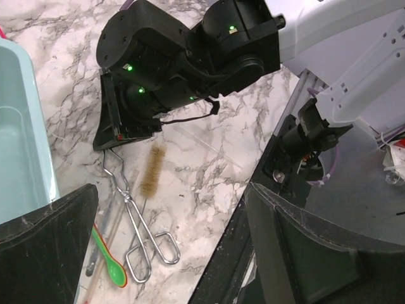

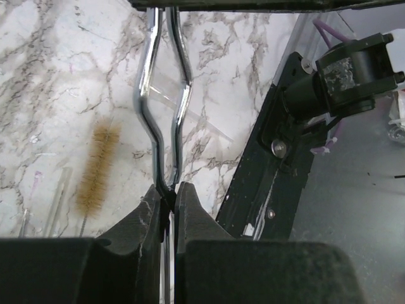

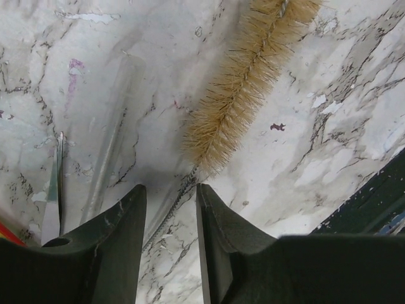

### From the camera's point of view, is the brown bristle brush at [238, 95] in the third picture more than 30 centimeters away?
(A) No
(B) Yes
A

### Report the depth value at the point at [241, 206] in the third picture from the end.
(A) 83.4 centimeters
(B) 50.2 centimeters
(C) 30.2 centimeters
B

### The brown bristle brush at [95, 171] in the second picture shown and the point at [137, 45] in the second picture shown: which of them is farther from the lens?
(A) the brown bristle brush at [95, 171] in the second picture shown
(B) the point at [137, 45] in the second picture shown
B

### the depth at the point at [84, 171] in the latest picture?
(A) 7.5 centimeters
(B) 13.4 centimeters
B

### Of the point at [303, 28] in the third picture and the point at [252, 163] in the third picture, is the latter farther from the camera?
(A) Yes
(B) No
A

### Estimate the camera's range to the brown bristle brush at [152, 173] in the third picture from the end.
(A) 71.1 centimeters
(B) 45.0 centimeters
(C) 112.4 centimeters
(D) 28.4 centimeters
B

